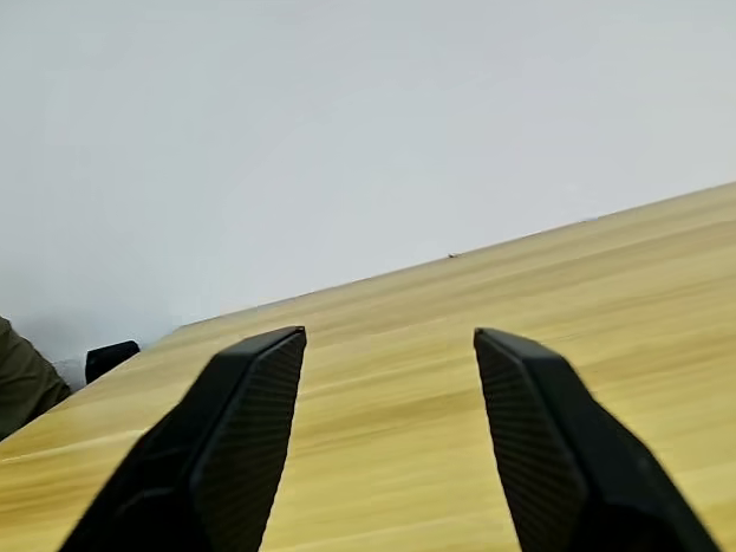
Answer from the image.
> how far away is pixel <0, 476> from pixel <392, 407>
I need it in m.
The distance is about 0.451 m.
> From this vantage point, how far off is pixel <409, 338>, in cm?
Estimated at 45.2 cm.
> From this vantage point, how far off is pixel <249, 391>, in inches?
It's roughly 2.6 in from the lens.
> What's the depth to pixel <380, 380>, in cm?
Its depth is about 37.3 cm.
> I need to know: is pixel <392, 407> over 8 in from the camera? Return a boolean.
true
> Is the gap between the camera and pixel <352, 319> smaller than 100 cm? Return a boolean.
true
